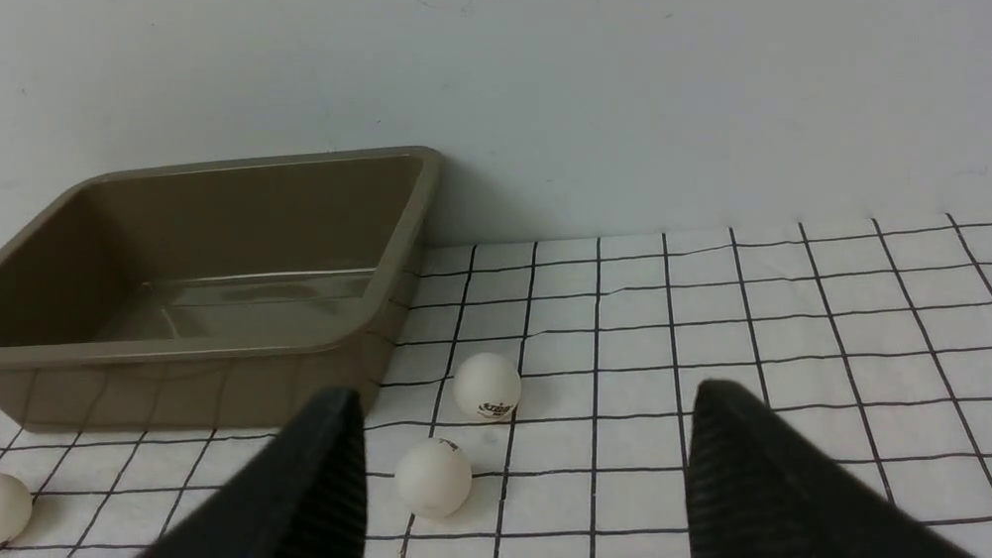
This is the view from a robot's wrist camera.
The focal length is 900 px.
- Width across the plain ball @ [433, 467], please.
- Approx. 3.9 centimetres.
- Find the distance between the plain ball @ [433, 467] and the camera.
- Approx. 46.8 centimetres.
